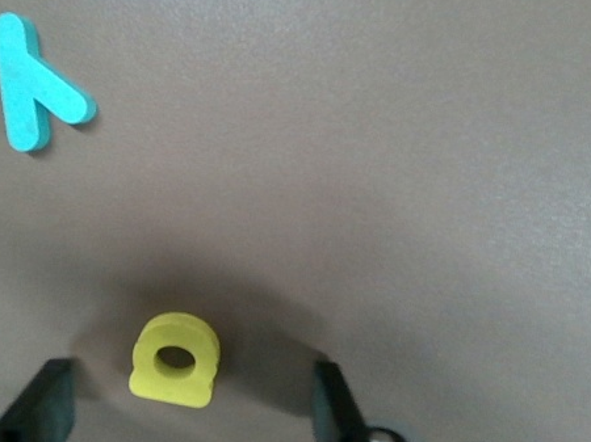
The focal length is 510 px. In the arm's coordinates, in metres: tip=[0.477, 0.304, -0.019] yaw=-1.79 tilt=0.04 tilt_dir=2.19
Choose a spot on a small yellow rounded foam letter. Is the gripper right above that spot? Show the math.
Small yellow rounded foam letter: at (175, 358)
Going straight down, the gripper lands at: (197, 382)
Offset right in the image ≈ -0.005 m
Offset up in the image ≈ 0.013 m
Image right, in the arm's axes = (cos(yaw), sin(yaw)) = (cos(-1.79), sin(-1.79)) = (-0.217, -0.976)
Image up, in the arm's axes = (-sin(yaw), cos(yaw)) = (0.976, -0.217)
Move = offset right × image right + offset up × image up = -0.005 × (-0.217, -0.976) + 0.013 × (0.976, -0.217) = (0.014, 0.002) m
Goal = tip + move = (0.477, 0.304) + (0.014, 0.002) = (0.491, 0.306) m
Distance to move = √(0.014² + 0.002²) = 0.014 m
Lined up (within 0.02 m)? 0.014 < 0.02, so yes
